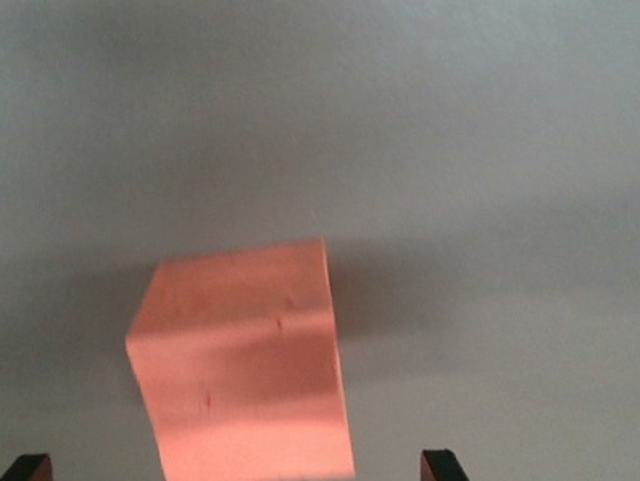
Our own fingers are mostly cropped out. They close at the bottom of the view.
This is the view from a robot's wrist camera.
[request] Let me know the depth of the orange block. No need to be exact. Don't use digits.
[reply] nineteen centimetres
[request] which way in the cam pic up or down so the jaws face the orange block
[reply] up
